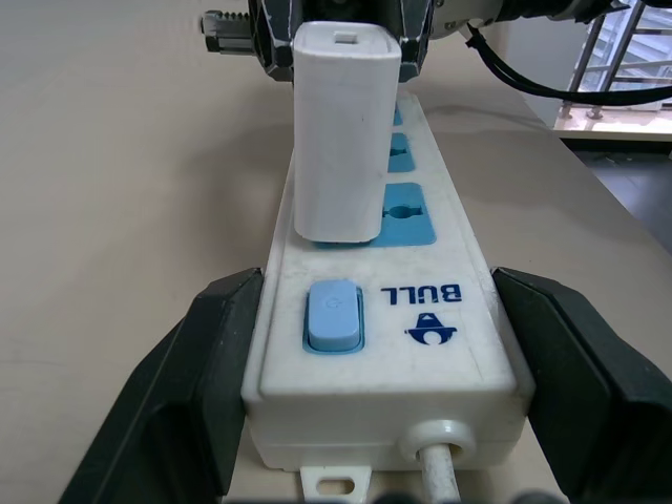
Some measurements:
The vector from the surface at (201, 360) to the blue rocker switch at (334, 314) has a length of 3.2 cm.
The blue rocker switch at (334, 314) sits 8.9 cm from the camera.
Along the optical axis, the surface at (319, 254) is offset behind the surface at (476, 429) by 2.7 cm.
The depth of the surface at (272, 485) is 9.7 cm.
